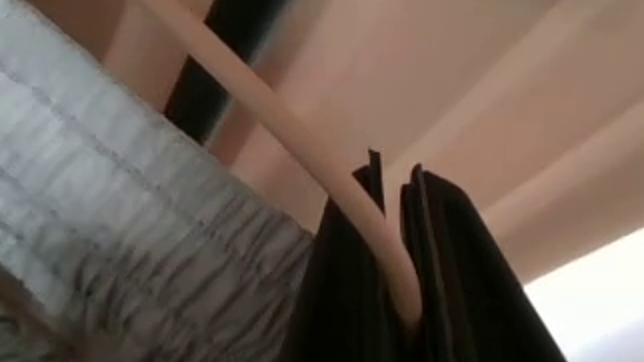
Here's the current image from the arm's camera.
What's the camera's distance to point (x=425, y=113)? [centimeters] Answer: 73 centimeters.
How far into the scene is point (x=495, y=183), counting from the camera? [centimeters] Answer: 84 centimeters.
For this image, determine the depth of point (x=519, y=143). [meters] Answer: 0.77 meters.
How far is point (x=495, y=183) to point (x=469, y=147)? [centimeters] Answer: 9 centimeters.
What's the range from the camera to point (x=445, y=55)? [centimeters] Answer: 65 centimeters.
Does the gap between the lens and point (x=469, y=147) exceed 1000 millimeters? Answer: No.
